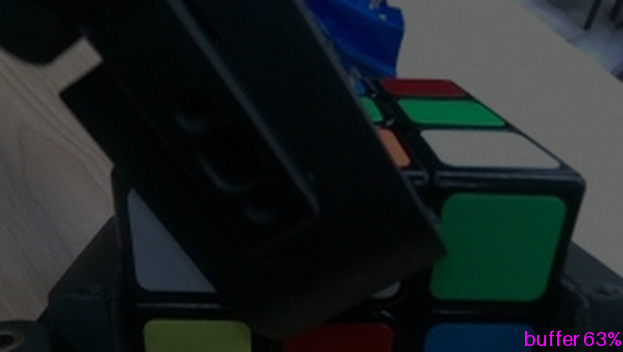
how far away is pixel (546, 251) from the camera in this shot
6.7 cm.
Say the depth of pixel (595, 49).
283.5 cm.
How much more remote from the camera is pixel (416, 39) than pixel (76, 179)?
19.6 cm.
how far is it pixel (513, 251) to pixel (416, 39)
32.6 cm.
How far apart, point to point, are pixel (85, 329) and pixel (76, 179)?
12.6 cm.
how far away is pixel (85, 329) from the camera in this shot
6.3 cm.
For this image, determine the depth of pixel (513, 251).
6.6 cm.
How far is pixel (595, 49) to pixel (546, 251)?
318.2 cm.
